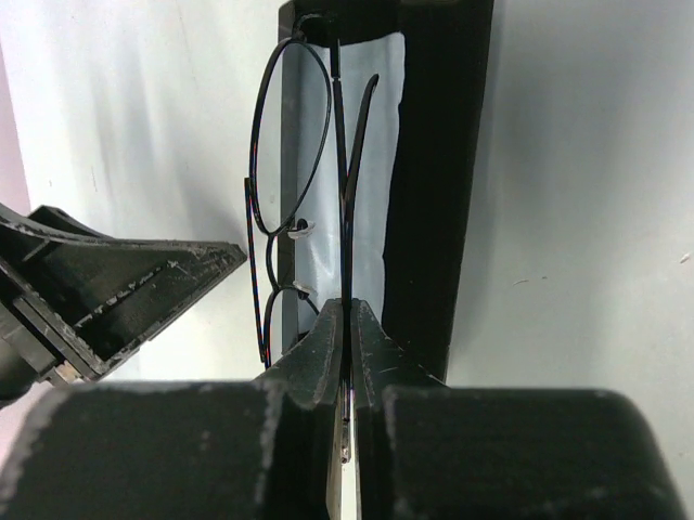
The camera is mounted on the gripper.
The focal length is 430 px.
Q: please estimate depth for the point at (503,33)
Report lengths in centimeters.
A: 15cm
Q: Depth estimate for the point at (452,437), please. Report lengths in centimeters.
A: 3cm
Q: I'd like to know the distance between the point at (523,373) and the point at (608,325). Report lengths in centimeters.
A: 4cm
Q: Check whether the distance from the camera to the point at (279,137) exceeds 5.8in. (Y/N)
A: Y
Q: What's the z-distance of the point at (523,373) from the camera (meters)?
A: 0.16m
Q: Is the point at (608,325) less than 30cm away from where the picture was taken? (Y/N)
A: Y
